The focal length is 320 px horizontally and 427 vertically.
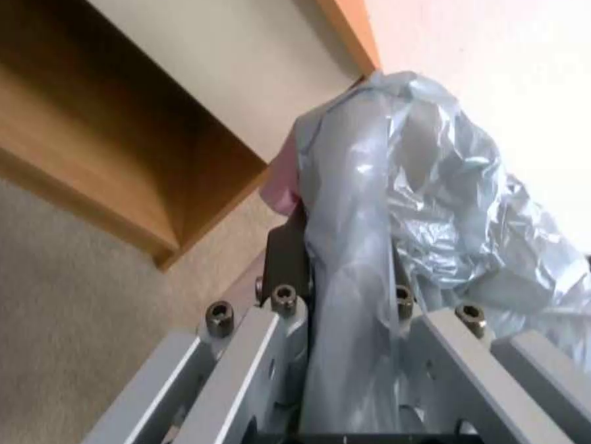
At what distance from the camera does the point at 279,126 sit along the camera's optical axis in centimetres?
35.9

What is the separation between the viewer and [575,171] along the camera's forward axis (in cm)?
94.8

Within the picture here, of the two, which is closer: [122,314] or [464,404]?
[464,404]

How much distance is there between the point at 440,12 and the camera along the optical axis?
0.640 metres

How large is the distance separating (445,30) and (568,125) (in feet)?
1.505

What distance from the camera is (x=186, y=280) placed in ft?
1.945

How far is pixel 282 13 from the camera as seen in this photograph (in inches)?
10.93

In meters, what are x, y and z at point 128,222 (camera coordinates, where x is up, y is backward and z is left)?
(-0.001, -0.467, 0.246)

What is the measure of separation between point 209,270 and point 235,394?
1.975 feet

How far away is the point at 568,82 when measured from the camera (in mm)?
757

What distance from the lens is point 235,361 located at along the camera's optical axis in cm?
7.5

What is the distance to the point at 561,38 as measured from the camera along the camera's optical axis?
0.685m

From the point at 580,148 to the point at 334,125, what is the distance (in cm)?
111.8

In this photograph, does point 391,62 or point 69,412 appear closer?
point 69,412

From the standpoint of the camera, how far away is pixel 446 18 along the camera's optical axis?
64.9 centimetres

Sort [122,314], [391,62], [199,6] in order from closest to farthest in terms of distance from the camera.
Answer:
[199,6] < [122,314] < [391,62]

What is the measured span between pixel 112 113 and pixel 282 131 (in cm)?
30.9

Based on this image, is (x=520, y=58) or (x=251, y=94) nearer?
(x=251, y=94)

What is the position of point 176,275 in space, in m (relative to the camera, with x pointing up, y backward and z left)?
(-0.072, -0.580, 0.215)

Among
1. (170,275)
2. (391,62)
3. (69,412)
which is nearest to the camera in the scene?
(69,412)

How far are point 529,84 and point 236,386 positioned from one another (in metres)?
0.934

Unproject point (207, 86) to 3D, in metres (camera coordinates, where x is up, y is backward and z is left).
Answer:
(0.104, -0.326, 0.091)

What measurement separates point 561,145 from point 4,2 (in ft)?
4.036
